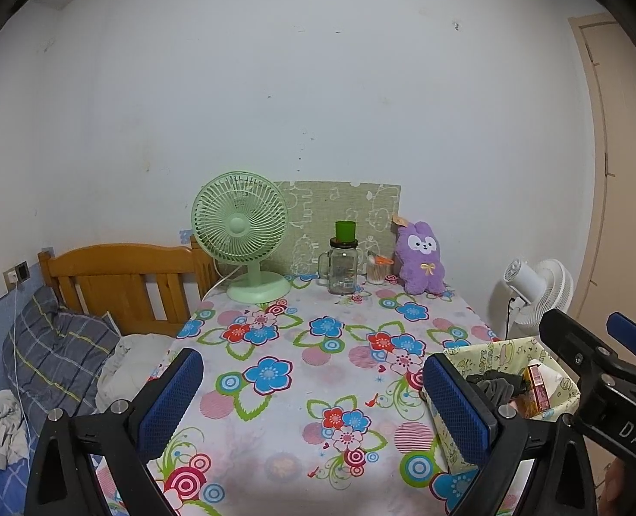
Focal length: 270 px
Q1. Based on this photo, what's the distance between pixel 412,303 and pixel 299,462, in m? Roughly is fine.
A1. About 0.50 m, straight-line.

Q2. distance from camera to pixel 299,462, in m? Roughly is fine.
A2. 0.26 m from the camera.

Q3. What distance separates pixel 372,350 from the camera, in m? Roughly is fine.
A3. Pixel 372,350 sits about 0.48 m away.

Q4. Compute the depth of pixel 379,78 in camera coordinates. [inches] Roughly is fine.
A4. The depth is 25 in.

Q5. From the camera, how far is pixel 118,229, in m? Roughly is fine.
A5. I'd estimate 0.75 m.

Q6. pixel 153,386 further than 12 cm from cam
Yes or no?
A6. No.

